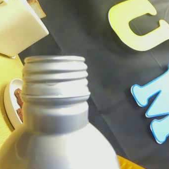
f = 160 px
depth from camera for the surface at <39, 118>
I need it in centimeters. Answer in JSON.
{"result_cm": 6.9}
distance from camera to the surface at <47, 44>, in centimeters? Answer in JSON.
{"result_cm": 67.3}
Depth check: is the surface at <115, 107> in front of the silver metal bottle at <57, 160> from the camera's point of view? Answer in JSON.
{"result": false}
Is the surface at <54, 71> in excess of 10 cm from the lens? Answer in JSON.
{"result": false}
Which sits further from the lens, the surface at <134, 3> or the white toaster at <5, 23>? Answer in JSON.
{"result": "surface at <134, 3>"}
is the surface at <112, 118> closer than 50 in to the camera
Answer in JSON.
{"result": true}
